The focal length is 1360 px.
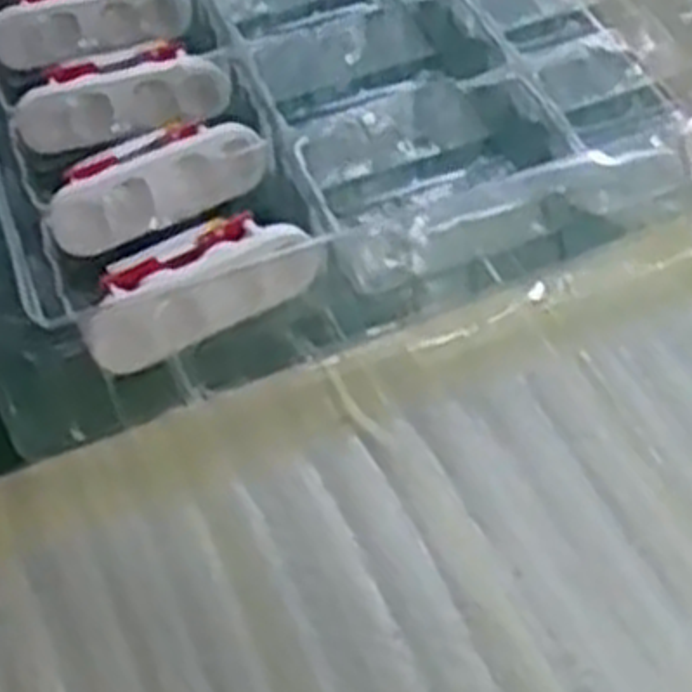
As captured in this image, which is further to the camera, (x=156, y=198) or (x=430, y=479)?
(x=156, y=198)

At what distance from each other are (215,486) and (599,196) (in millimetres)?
137

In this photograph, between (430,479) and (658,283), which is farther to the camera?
(658,283)

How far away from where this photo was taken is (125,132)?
0.401m

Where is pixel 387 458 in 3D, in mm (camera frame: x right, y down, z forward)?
(10, 27, 333)

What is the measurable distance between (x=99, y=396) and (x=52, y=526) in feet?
0.108

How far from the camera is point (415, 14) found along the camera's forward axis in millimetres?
412

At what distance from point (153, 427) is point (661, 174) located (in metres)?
0.157

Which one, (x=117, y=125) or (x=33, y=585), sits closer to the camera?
(x=33, y=585)

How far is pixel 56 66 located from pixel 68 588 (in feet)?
0.596

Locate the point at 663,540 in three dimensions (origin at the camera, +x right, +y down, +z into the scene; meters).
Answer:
(0.073, 0.045, 0.312)

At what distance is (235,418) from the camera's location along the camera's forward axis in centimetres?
34.0

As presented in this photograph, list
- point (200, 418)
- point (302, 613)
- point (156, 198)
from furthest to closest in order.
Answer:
point (156, 198)
point (200, 418)
point (302, 613)

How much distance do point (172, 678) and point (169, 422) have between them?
0.212ft

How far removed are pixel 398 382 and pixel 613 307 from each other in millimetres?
63

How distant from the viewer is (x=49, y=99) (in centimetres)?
39.7

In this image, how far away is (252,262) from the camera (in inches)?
13.49

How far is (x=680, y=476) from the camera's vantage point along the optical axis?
1.062 ft

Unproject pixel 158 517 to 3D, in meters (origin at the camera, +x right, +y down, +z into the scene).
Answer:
(-0.044, 0.041, 0.328)

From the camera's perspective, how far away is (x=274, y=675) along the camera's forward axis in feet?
0.993

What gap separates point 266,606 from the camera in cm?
31.3

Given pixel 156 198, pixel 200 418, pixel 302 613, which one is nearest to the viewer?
pixel 302 613

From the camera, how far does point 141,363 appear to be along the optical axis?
0.352 meters
